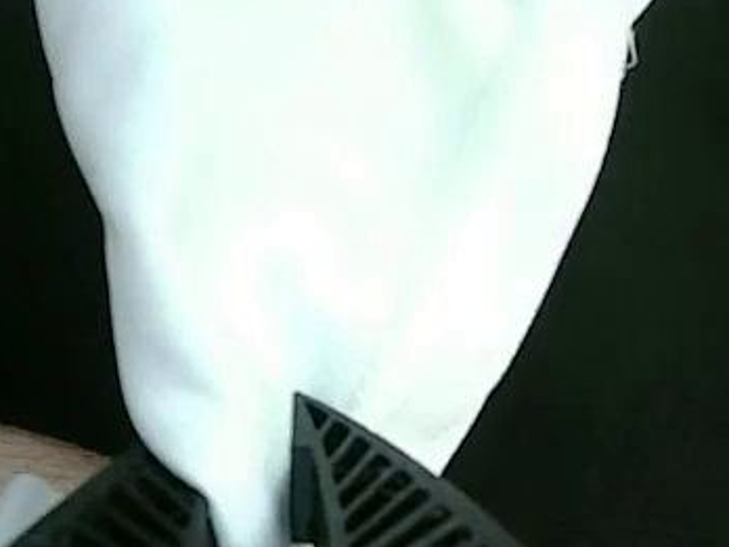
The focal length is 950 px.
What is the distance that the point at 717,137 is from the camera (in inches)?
8.10

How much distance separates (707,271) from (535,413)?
0.161 ft

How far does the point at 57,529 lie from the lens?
9.9cm

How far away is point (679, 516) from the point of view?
0.234 m

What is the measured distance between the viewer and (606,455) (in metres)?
0.226

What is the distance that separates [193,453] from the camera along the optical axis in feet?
0.383

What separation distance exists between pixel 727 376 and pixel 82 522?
167mm

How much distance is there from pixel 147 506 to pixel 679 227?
144 millimetres

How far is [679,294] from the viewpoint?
8.51 inches

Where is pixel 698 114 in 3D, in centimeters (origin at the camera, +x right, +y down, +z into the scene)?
(6.9, -3.3, 20.4)

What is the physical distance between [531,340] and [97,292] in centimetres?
9.5

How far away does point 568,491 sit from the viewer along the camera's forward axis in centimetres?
22.7

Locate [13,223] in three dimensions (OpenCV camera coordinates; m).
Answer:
(-0.072, -0.010, 0.192)

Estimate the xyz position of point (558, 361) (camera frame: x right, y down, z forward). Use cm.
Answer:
(4.3, 2.0, 21.7)

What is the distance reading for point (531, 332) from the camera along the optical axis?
0.213 meters

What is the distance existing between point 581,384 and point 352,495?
12.1 cm

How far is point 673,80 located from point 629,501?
9.8cm

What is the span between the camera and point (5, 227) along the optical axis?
0.192 meters
